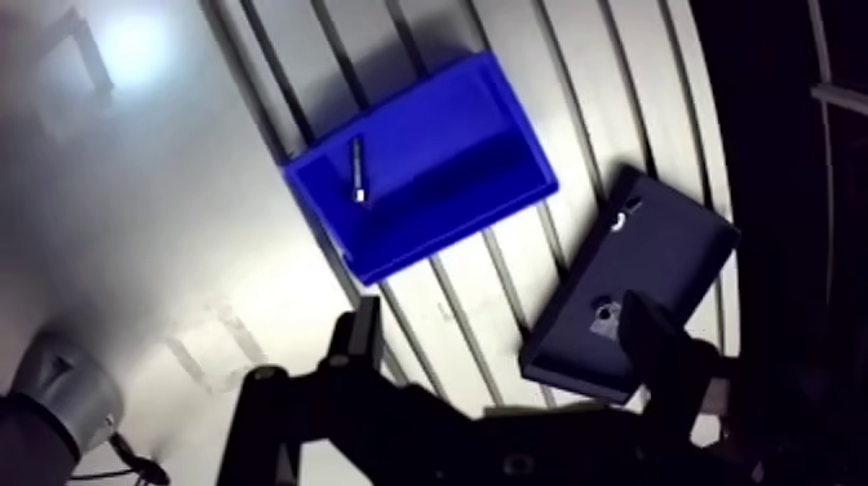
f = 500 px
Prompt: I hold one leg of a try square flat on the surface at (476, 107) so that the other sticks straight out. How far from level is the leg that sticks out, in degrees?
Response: 88 deg

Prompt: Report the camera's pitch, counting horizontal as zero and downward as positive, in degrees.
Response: 65 deg

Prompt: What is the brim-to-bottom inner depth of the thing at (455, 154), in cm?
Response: 6.9 cm

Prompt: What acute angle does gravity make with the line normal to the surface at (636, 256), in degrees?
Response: 1 deg

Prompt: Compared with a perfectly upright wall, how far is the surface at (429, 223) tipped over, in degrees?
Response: 3 deg

